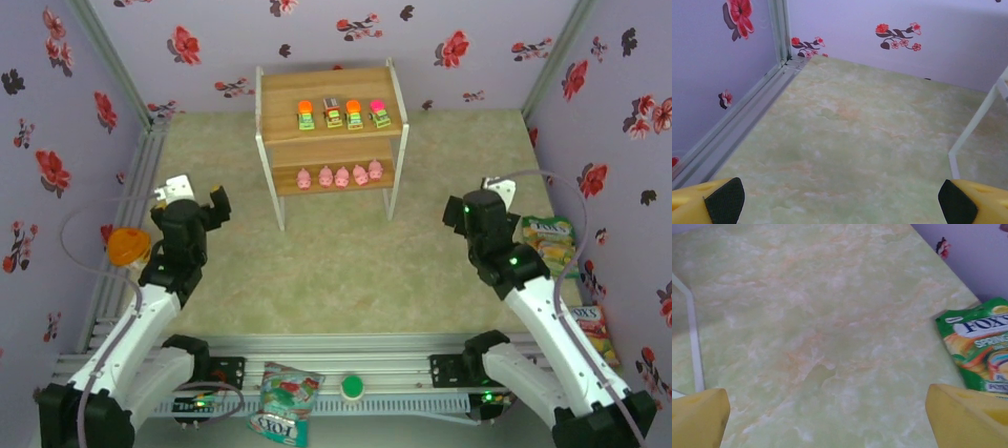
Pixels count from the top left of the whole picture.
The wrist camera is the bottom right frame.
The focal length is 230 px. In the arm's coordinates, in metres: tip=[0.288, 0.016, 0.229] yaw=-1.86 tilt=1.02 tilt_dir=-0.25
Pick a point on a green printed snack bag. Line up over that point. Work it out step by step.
Green printed snack bag: pixel (978, 350)
Where the gripper would land: (840, 437)
Error right in the image ≈ 0.188 m
Error up in the image ≈ 0.097 m
Image right, in the arm's axes = (cos(yaw), sin(yaw)) = (cos(-1.86), sin(-1.86)) = (-0.285, -0.958)
Image up, in the arm's axes = (-sin(yaw), cos(yaw)) = (0.958, -0.285)
Move = error right × image right + error up × image up = 0.188 × (-0.285, -0.958) + 0.097 × (0.958, -0.285) = (0.039, -0.208) m
Goal = tip + move = (0.288, 0.016) + (0.039, -0.208) = (0.327, -0.192) m
Distance to move = √(0.039² + (-0.208)²) = 0.212 m
Lined up before moving (within 0.02 m)? 0.212 ≥ 0.02, so no
